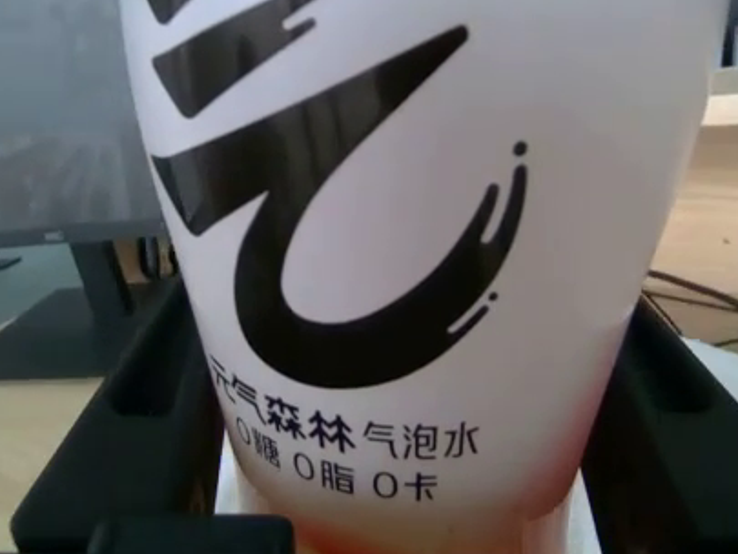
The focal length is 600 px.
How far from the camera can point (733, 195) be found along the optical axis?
0.384 m

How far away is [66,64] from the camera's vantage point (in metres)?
0.471

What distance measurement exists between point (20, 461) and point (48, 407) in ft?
0.235

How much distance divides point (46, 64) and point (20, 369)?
0.267 m

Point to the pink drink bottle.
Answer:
[405, 150]

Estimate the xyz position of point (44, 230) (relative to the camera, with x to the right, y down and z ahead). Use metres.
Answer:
(-0.281, -0.040, 0.502)

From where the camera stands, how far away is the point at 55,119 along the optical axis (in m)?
0.482

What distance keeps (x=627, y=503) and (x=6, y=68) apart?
568 mm

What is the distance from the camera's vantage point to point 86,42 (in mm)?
464

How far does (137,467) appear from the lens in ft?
0.239

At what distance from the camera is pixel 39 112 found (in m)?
0.485

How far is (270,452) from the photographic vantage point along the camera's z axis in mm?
83

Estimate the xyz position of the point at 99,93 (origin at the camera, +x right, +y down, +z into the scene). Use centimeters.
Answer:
(-21.8, -14.8, 46.7)

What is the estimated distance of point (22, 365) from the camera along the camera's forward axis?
53.1 cm

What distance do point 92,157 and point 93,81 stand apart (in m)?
0.061
